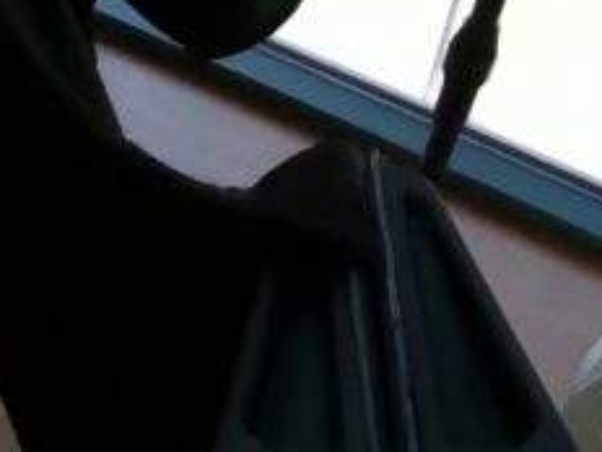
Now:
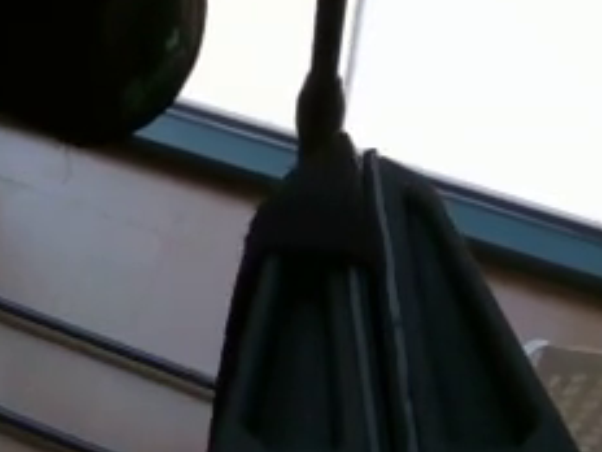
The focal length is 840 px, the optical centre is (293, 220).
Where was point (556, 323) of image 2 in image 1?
out of view
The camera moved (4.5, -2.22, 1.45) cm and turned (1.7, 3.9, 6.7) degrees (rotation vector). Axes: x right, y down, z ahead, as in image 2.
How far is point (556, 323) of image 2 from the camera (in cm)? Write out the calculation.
In image 1: out of view, so can't triangulate
Estimated depth ≈ 135.9 cm
